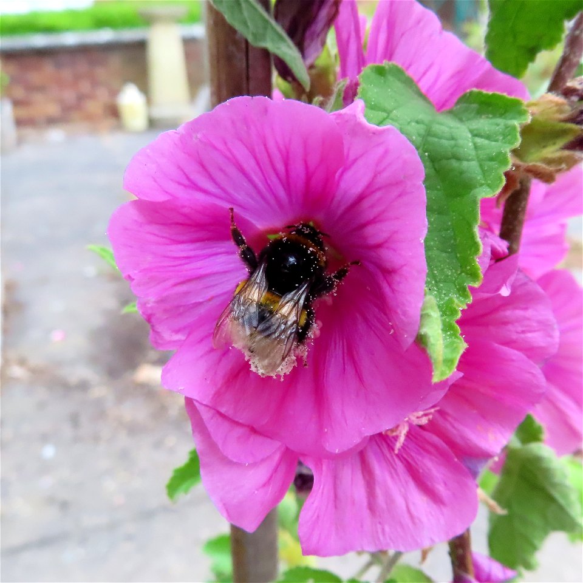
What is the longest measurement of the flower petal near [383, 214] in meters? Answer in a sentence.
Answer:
That's around 0.030 metres.
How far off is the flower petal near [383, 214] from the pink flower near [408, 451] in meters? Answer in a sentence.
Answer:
They're about 0.042 metres apart.
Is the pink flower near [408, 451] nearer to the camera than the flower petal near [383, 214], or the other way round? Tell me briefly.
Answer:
Closer: the flower petal
